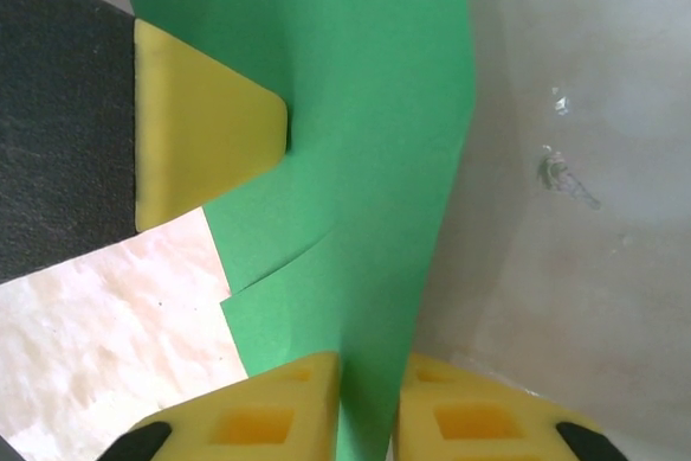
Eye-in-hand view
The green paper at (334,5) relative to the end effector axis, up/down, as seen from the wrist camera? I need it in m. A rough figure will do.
Up 0.07 m
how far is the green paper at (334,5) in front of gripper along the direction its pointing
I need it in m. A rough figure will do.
0.04 m
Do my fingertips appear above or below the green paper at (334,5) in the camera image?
Below
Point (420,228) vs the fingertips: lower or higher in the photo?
Higher
